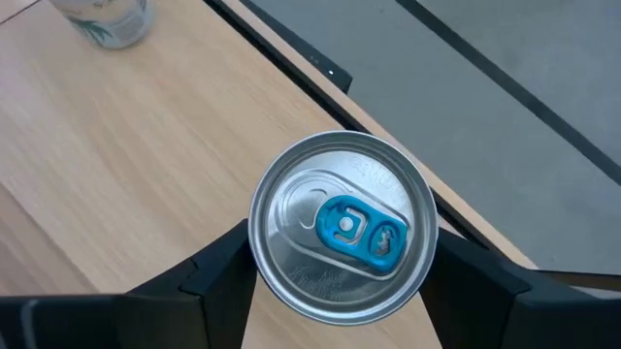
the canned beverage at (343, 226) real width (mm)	53
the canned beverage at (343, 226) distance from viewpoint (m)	0.088
